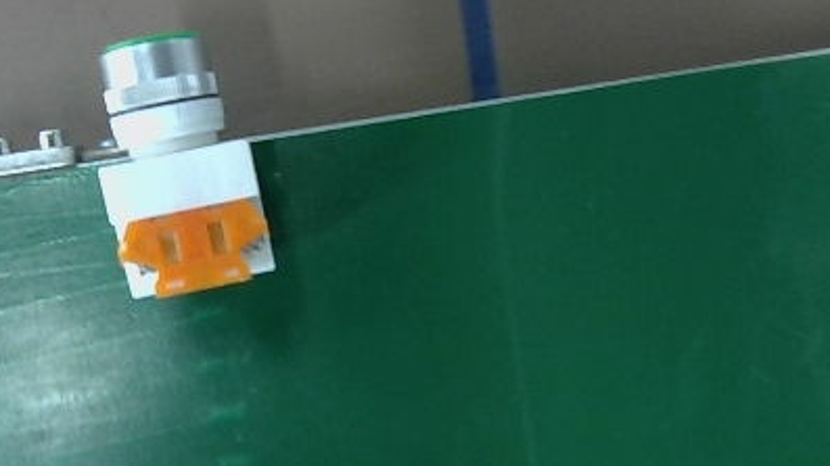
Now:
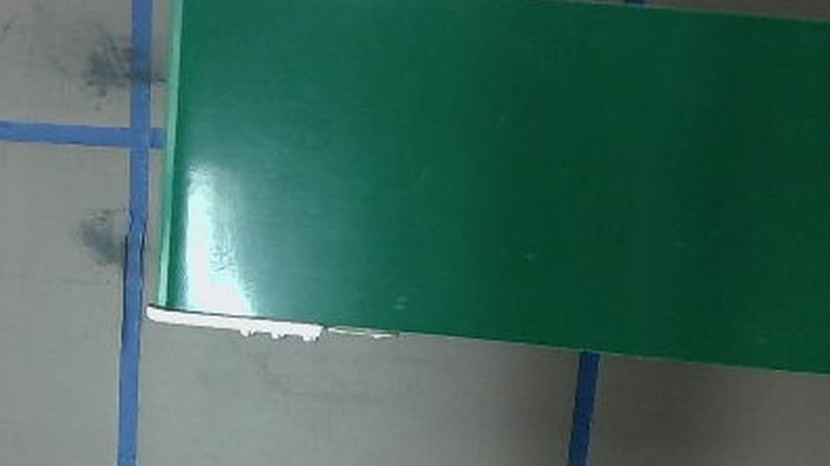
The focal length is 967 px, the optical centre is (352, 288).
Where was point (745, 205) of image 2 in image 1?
[719, 339]
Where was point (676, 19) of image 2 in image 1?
[563, 108]
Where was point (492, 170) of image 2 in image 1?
[360, 384]
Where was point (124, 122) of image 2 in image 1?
out of view
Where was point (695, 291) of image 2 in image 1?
out of view
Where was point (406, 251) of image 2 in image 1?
out of view
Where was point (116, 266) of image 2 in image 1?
out of view
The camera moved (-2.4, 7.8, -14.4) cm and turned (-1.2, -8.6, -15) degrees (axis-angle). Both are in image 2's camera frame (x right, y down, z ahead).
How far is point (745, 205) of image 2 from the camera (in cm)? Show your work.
Same point in image 1: (719, 339)
Lens distortion: small
Without the rotation = (719, 339) rotated by (1.2, 8.6, 15) degrees = (868, 441)
Shift in y = 441 - 205 = 236 px
Pixels from centre = 441 - 288 = 153 px
Depth = (focal length * move down - pixels from centre * move ahead) / shift = (967 * 7.8 - 153 * (-14.4)) / 236 = (7542.6 - (-2203.2)) / 236 = 9745.8 / 236 = 41.3 cm
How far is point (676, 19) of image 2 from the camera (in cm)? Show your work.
Same point in image 1: (563, 108)
Lens distortion: small
Without the rotation = (563, 108) rotated by (1.2, 8.6, 15) degrees = (766, 161)
Shift in y = 161 - 19 = 142 px
Pixels from centre = 161 - 288 = -127 px
Depth = (focal length * move down - pixels from centre * move ahead) / shift = (967 * 7.8 - (-127) * (-14.4)) / 142 = (7542.6 - 1828.8) / 142 = 5713.8 / 142 = 40.2 cm
